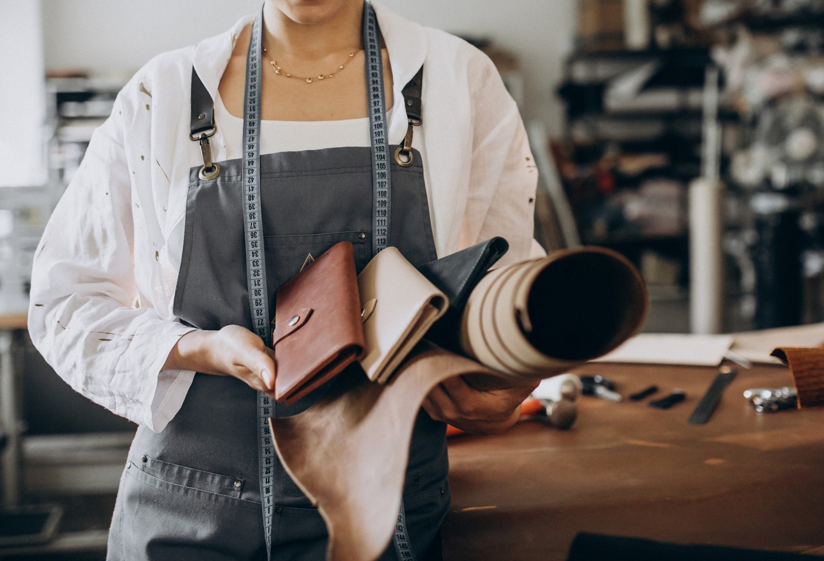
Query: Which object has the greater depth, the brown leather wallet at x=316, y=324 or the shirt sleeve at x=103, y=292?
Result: the shirt sleeve
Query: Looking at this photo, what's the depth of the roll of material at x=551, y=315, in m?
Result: 0.830 m
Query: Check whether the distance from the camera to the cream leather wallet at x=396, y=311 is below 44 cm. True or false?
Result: false
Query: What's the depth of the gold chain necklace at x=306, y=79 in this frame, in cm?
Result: 112.5 cm
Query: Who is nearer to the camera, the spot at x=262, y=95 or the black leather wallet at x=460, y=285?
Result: the black leather wallet at x=460, y=285
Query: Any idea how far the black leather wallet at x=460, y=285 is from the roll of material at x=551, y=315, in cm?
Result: 7.5 cm
